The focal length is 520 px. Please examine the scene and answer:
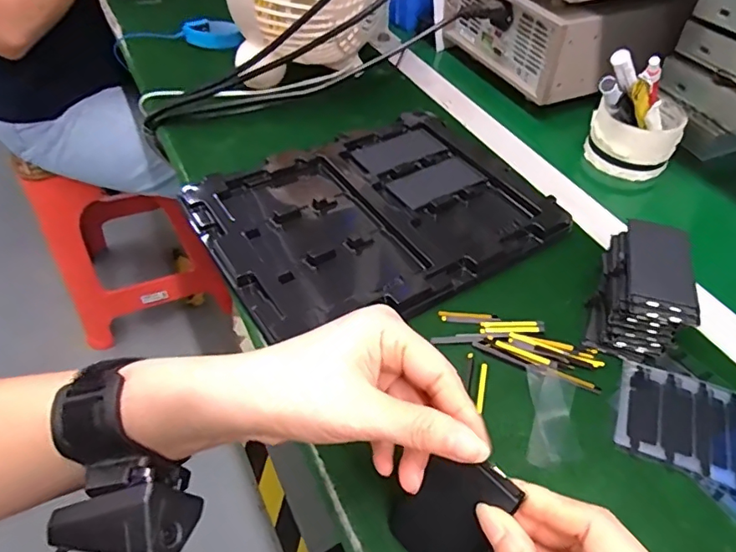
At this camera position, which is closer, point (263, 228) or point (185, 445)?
point (185, 445)

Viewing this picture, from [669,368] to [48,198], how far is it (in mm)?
1097

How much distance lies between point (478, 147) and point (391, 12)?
321 millimetres

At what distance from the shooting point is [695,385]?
338 mm

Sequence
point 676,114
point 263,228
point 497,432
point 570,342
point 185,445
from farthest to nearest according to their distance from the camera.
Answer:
point 676,114, point 263,228, point 570,342, point 497,432, point 185,445

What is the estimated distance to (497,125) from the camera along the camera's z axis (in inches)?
23.41

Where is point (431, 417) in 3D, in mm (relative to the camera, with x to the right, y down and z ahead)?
(29, 63, 225)

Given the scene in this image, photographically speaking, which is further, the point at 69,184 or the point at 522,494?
the point at 69,184

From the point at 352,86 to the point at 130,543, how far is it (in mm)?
529

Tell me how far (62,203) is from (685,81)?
3.525 feet

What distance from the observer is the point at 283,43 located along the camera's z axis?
54.4 cm

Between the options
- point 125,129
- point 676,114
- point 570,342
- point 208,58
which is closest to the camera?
point 570,342

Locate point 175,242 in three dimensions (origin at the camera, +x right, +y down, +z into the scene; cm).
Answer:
(-53.8, -9.2, 151.1)

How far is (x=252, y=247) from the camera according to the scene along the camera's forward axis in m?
0.434

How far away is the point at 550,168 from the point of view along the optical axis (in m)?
0.534

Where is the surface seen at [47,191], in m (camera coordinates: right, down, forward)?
(-0.600, -0.158, 1.033)

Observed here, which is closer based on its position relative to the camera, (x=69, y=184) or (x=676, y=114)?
(x=676, y=114)

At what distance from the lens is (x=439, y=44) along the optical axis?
724 mm

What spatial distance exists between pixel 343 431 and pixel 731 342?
0.329 m

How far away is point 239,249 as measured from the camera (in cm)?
43.6

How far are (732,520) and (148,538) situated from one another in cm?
31.3

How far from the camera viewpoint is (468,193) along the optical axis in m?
0.472

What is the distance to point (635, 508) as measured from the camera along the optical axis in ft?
0.943
